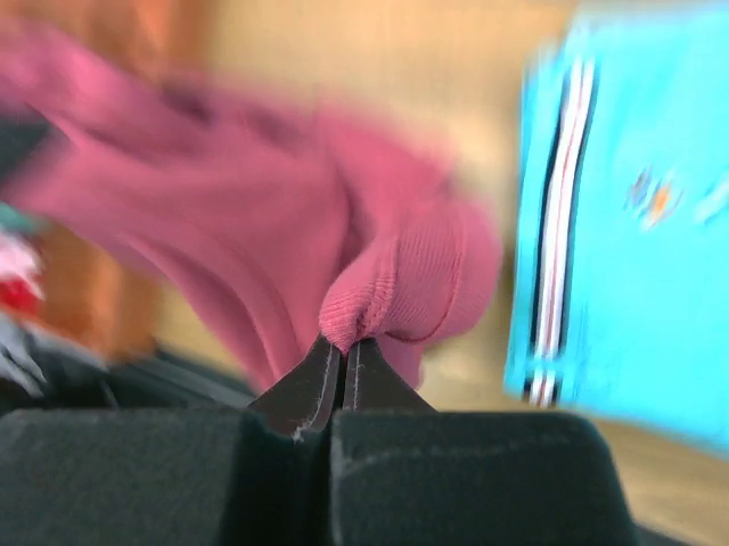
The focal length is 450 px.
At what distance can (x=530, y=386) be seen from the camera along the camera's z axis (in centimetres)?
24.9

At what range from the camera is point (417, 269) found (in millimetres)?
144

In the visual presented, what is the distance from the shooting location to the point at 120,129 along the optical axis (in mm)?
204

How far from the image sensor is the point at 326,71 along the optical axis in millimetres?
341

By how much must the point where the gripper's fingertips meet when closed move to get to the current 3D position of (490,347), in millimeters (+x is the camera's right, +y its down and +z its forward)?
(88, 29, 150)

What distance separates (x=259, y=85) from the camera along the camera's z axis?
0.361 m

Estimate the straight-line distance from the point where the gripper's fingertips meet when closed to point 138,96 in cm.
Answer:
15.6

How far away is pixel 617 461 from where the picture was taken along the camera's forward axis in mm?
274

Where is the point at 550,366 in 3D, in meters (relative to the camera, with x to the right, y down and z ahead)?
(0.101, 0.050, 0.245)

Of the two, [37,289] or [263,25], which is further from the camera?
[37,289]

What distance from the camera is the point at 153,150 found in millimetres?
211

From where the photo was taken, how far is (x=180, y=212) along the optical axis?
21.6cm

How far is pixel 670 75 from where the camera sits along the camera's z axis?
234 mm

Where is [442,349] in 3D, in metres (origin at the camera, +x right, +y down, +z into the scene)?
(0.052, 0.052, 0.311)

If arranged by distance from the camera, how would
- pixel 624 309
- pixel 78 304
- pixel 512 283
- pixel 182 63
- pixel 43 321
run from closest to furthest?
pixel 624 309, pixel 512 283, pixel 182 63, pixel 43 321, pixel 78 304

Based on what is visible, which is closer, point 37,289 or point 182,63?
point 182,63

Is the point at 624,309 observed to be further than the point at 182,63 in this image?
No

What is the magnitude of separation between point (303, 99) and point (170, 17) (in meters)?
0.117

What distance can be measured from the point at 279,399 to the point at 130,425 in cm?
5.2

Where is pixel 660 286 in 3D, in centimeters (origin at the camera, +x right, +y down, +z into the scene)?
(15.8, 0.6, 23.9)

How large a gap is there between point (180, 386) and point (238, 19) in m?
0.317

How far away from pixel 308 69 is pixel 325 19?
1.55 inches

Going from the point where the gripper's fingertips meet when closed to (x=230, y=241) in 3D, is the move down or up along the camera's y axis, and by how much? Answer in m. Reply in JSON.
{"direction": "up", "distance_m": 0.037}

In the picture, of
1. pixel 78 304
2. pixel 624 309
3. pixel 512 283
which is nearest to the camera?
pixel 624 309

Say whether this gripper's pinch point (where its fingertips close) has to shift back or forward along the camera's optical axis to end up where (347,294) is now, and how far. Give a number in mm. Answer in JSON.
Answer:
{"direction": "back", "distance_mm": 22}

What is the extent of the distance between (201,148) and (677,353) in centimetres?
26.7

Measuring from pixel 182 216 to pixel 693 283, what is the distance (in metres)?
0.267
